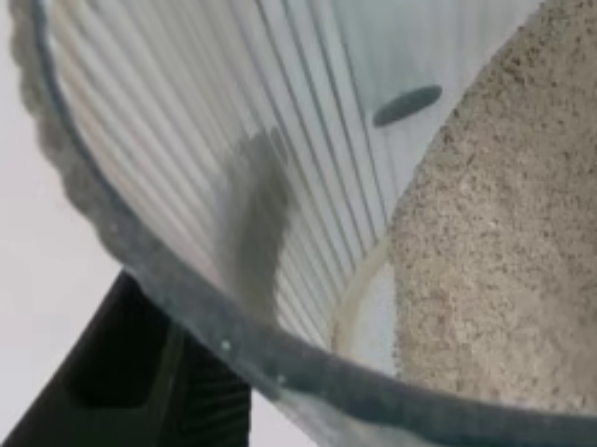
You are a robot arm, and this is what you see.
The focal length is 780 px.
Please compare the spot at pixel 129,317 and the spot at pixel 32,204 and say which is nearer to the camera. spot at pixel 129,317
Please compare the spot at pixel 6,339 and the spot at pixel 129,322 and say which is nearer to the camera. spot at pixel 129,322
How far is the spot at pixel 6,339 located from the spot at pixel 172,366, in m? 0.413
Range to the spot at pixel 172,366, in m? 0.085
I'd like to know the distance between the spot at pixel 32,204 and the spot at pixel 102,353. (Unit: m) 0.350
